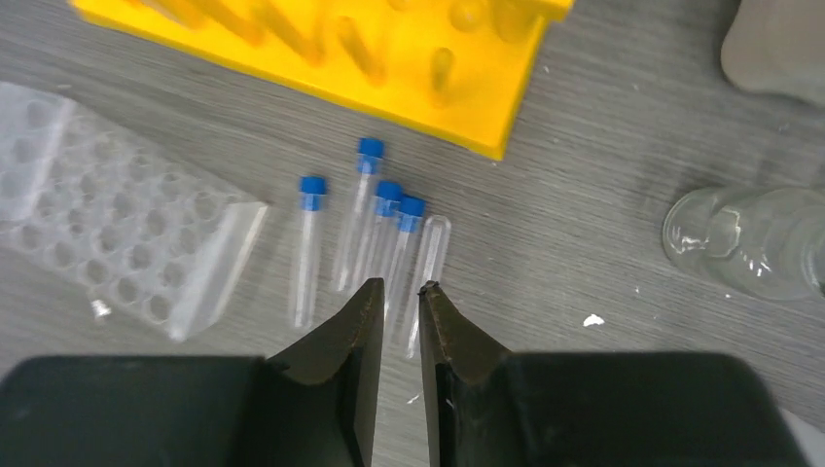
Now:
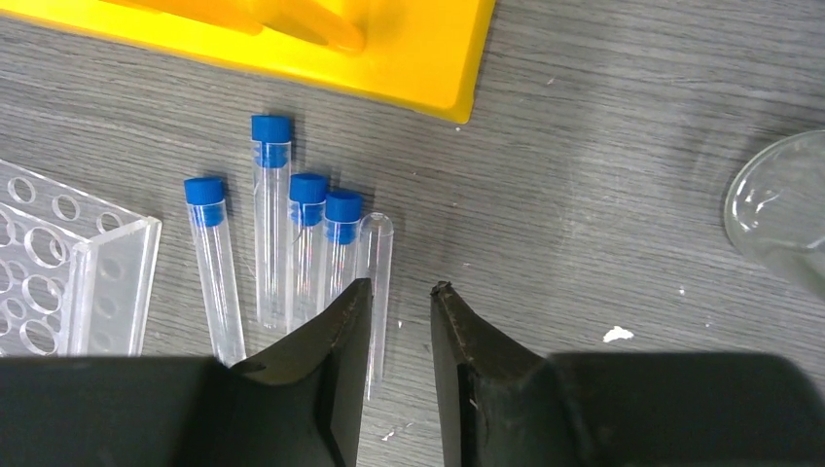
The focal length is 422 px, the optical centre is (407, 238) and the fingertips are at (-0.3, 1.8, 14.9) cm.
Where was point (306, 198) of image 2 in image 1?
[389, 197]
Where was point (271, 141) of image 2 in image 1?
[371, 156]
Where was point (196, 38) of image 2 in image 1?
[336, 85]
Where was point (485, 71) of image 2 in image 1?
[515, 129]
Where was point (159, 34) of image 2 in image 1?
[308, 80]
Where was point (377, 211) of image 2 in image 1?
[435, 214]
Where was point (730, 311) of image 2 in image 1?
[669, 308]
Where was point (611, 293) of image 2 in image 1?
[589, 288]
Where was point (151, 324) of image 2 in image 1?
[238, 288]
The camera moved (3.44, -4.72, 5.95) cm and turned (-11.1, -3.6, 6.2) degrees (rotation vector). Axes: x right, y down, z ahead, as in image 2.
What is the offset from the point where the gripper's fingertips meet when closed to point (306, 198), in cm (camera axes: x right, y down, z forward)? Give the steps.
Match in image 1: (389, 197)
Lens distortion: small
Without the rotation = (389, 197) rotated by (11.1, 3.6, -6.2) degrees = (406, 113)
Disparity in x = 406 - 306 = 100 px
Pixels from centre = 406 - 407 = -1 px
Depth = (focal length × move right - pixels from centre × move ahead) / disparity = (422 × 3.44 - (-1) × 5.95) / 100 = (1451.68 - (-5.95)) / 100 = 1457.63 / 100 = 14.6 cm
Right of the camera = (x - centre x) × depth / focal length = (306 - 407) × 14.6 / 422 = -3.5 cm
Down from the camera = (y - centre y) × depth / focal length = (198 - 238) × 14.6 / 422 = -1.4 cm
Offset = (right, down, depth) - fingertips = (-3.5, -1.4, 14.6) - (-0.3, 1.8, 14.9) = (-3.2, -3.2, -0.3) cm
Would the fingertips close on that exact spot? no
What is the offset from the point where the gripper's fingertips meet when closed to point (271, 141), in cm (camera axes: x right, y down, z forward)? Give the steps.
Match in image 1: (371, 156)
Lens distortion: small
Without the rotation = (371, 156) rotated by (11.1, 3.6, -6.2) degrees = (383, 71)
Disparity in x = 383 - 271 = 112 px
Pixels from centre = 383 - 407 = -24 px
Depth = (focal length × move right - pixels from centre × move ahead) / disparity = (422 × 3.44 - (-24) × 5.95) / 112 = (1451.68 - (-142.8)) / 112 = 1594.48 / 112 = 14.2 cm
Right of the camera = (x - centre x) × depth / focal length = (271 - 407) × 14.2 / 422 = -4.6 cm
Down from the camera = (y - centre y) × depth / focal length = (141 - 238) × 14.2 / 422 = -3.3 cm
Offset = (right, down, depth) - fingertips = (-4.6, -3.3, 14.2) - (-0.3, 1.8, 14.9) = (-4.3, -5.1, -0.7) cm
Would the fingertips close on that exact spot? no
